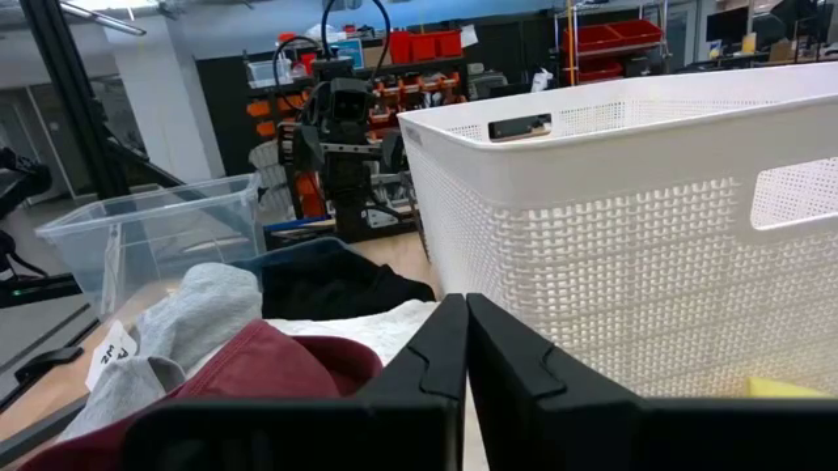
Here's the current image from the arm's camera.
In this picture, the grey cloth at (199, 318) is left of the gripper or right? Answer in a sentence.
To reach the grey cloth at (199, 318), the hand has to go left.

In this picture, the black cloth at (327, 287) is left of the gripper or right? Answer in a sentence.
To reach the black cloth at (327, 287), the hand has to go left.

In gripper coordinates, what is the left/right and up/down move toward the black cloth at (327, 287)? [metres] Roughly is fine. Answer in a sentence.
The sideways and vertical offset from the gripper's axis to the black cloth at (327, 287) is 0.11m left and 0.15m down.

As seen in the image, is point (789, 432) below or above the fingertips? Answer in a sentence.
In the image, point (789, 432) is below the fingertips.

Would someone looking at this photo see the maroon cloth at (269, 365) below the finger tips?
Yes.

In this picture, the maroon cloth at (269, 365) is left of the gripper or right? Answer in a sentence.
To reach the maroon cloth at (269, 365), the hand has to go left.

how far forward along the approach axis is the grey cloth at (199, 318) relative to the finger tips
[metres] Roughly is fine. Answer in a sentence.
Depth-wise, along the approach, the grey cloth at (199, 318) lies in front of the fingers by 0.18m.

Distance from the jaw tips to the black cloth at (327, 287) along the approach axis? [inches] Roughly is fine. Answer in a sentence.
Along the gripper's pointing direction, the black cloth at (327, 287) lies ahead of the fingertips by 12in.

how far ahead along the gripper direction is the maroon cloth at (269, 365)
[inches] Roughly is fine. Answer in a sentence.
Depth-wise, along the approach, the maroon cloth at (269, 365) lies in front of the fingers by 3in.

